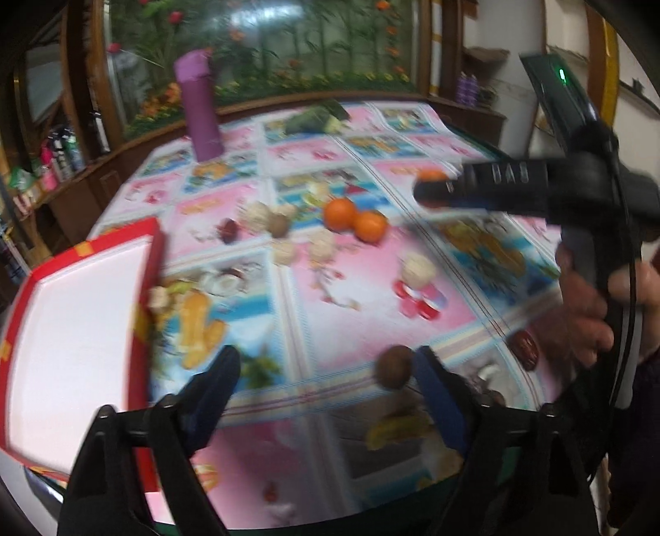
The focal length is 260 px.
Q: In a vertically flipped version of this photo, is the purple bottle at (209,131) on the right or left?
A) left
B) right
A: A
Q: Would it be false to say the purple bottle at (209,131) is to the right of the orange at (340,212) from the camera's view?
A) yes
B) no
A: A
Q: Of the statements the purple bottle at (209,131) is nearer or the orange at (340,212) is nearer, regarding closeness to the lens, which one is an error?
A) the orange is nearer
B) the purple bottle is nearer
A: B
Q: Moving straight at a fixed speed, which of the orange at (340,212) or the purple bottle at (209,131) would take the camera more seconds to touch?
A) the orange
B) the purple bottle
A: B
